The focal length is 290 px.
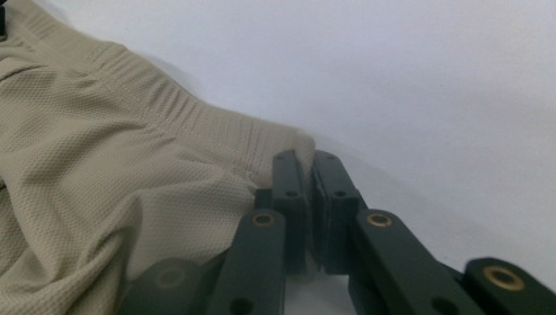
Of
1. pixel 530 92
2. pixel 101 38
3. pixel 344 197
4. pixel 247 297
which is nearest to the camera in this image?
pixel 247 297

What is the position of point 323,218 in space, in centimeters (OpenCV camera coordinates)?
(1.3, 1.7, 7.8)

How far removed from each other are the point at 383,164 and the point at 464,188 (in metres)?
0.030

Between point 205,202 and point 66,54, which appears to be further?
point 66,54

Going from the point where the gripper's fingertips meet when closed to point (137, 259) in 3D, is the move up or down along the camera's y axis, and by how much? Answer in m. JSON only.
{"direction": "down", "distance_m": 0.025}

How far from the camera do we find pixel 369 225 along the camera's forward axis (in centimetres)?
6.7

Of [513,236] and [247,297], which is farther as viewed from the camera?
[513,236]

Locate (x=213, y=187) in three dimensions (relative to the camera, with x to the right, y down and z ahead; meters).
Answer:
(-0.021, 0.010, 0.094)

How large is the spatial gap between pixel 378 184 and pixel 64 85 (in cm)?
17.1

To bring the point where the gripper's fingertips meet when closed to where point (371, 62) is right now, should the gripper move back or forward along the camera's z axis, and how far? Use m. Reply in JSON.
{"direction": "forward", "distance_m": 0.032}

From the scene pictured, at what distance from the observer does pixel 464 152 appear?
0.114m

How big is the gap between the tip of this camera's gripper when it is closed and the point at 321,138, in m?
0.022

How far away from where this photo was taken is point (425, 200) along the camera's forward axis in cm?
10.7

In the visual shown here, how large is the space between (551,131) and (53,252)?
0.190m

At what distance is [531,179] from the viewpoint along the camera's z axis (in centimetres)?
10.6

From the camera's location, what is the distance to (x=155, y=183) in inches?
3.86

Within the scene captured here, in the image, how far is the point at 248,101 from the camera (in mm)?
141

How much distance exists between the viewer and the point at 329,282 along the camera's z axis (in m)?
0.088

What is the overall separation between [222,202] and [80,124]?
0.088 m

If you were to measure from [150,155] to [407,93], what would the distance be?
4.57 inches

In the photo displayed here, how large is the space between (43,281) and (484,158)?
16.5 centimetres

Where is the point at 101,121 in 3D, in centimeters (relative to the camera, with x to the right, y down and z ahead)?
(-8.2, -1.7, 13.2)

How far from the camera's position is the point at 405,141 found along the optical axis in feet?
0.395

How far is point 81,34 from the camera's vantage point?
7.06 inches

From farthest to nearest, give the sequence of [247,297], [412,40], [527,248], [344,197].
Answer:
[412,40] → [527,248] → [344,197] → [247,297]

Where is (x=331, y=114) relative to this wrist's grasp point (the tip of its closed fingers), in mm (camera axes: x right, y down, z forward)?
(16, -26, 19)

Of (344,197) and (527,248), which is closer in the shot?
(344,197)
